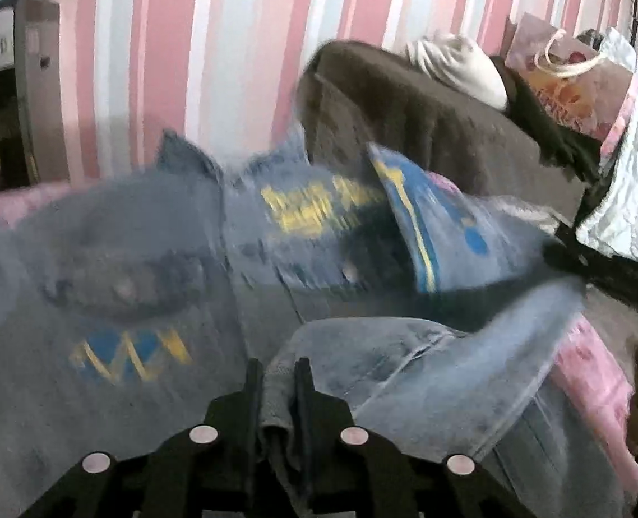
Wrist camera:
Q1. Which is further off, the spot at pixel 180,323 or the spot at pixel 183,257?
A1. The spot at pixel 183,257

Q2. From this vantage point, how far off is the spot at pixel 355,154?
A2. Around 75 centimetres

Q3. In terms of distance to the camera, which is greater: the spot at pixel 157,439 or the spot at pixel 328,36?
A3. The spot at pixel 328,36

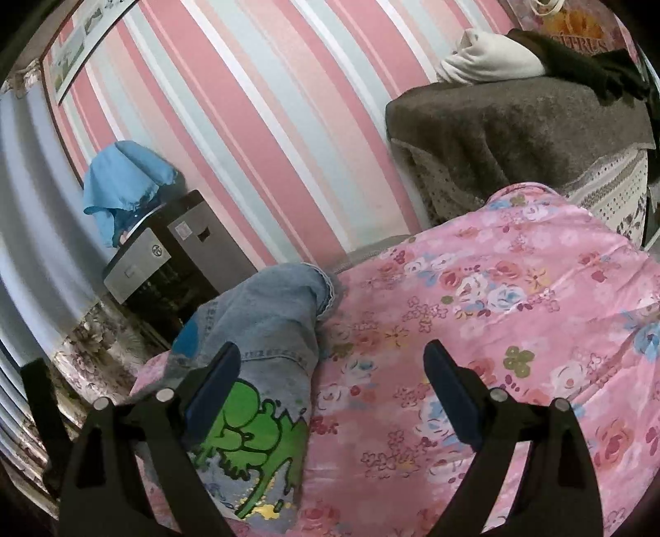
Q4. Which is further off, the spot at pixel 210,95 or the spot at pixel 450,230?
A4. The spot at pixel 210,95

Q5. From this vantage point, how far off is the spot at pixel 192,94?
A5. Around 60 centimetres

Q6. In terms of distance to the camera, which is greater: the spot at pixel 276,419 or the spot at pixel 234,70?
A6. The spot at pixel 234,70

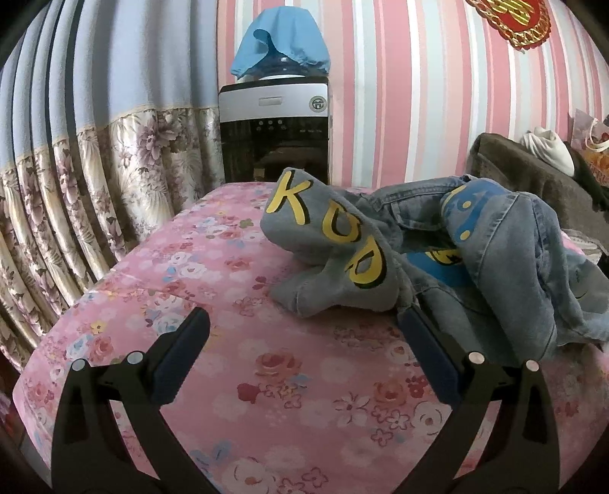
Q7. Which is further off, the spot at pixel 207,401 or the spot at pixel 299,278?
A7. The spot at pixel 299,278

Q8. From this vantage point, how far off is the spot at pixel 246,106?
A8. Around 62 centimetres

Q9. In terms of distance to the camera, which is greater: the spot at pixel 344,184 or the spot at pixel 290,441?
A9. The spot at pixel 344,184

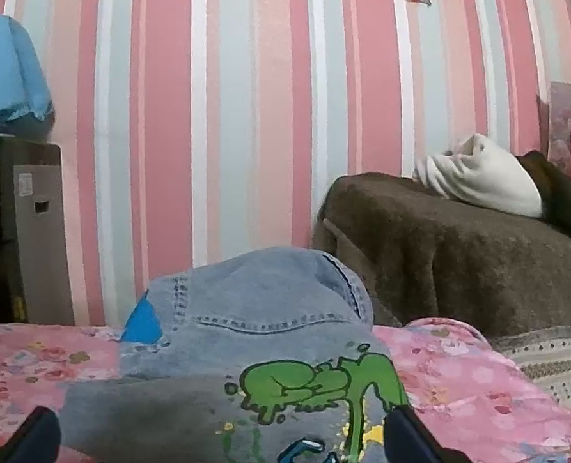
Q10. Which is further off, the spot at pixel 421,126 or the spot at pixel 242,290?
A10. The spot at pixel 421,126

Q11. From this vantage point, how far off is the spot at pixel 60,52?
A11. Around 81 centimetres

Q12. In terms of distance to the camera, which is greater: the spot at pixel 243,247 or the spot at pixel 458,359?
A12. The spot at pixel 243,247

